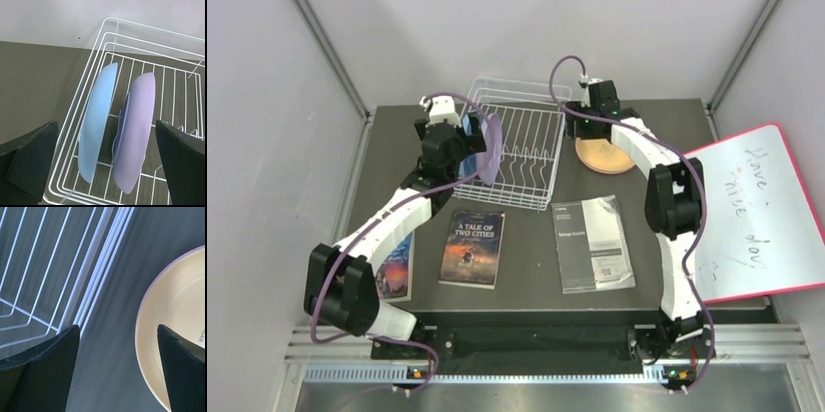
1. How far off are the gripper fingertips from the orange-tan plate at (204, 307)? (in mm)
110 mm
